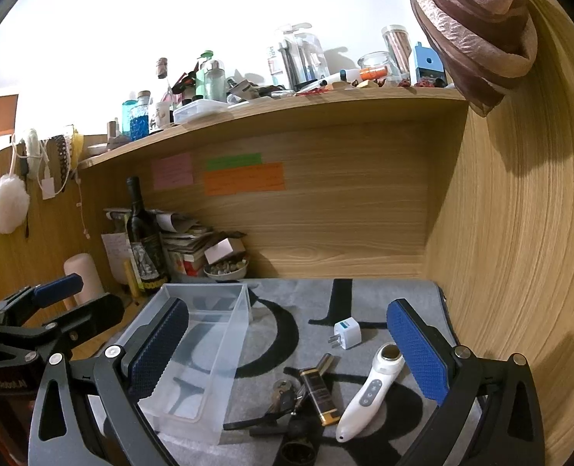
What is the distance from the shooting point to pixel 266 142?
506 mm

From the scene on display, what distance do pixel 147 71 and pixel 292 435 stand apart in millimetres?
916

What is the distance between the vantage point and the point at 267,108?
276mm

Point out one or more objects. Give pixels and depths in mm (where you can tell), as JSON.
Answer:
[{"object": "clear plastic bin", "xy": [199, 365]}, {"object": "black cylinder", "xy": [298, 440]}, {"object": "white plug adapter", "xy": [346, 331], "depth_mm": 313}, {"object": "wooden wall", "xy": [523, 250]}]

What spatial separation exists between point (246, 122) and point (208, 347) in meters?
0.357

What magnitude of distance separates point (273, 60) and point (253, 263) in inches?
19.18

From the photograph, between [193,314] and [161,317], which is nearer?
[161,317]

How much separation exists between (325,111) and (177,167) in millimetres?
441

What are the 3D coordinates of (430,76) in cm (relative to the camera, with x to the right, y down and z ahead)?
(21.7, -23.8, 25.3)

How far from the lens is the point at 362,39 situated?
39.1 centimetres

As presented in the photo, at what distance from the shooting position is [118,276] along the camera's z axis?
1.743 feet

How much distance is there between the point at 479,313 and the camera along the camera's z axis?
0.724 ft

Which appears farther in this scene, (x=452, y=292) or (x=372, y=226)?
(x=372, y=226)

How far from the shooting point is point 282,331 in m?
0.376

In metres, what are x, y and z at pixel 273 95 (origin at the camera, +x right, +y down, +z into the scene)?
(-0.019, -0.189, 0.287)

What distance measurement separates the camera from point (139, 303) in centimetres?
49.1

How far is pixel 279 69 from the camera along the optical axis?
16.12 inches
